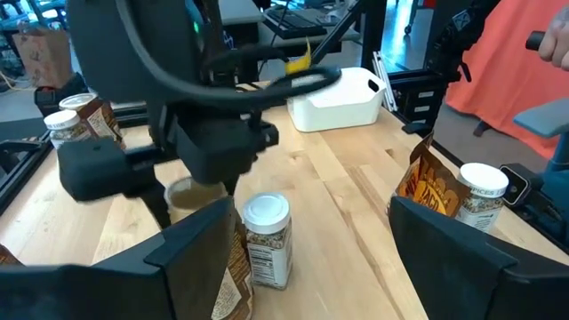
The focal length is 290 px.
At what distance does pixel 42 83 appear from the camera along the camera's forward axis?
2.123 metres

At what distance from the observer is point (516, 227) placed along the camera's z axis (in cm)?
37.7

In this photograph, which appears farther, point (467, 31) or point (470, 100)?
point (470, 100)

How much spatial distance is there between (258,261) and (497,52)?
7.449 feet

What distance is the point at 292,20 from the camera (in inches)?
40.37

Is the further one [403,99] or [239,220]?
[403,99]

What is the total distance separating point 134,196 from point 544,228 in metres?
0.482

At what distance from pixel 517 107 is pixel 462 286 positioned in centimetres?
232.6

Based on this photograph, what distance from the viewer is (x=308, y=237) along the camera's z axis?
37.4 cm

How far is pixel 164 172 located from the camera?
50.0 centimetres

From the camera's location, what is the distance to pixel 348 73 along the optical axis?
69.7 centimetres

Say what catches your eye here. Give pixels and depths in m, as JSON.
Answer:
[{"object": "table", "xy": [329, 204], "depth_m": 0.422}]

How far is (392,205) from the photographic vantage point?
0.107 metres

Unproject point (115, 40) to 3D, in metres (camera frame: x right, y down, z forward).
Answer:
(-0.082, -0.059, 0.136)

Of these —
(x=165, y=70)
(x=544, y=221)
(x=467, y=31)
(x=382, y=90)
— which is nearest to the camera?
(x=165, y=70)

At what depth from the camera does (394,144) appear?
548 mm

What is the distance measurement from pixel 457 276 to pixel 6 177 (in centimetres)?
65.3

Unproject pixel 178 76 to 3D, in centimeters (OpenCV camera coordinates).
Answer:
(-5.7, -4.5, 15.1)
